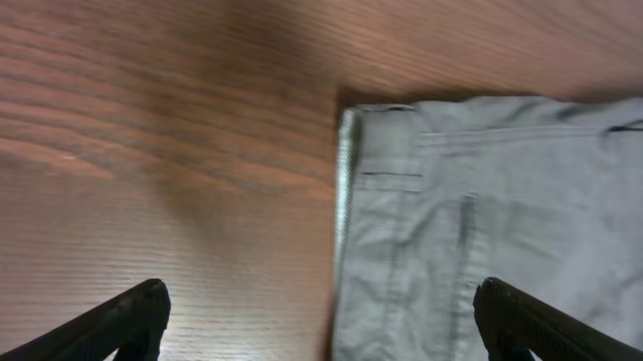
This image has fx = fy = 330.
<question>Distance of the grey shorts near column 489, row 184 from the gripper fingertips?
1: 0.21 m 2: 0.11 m</question>
<answer>1</answer>
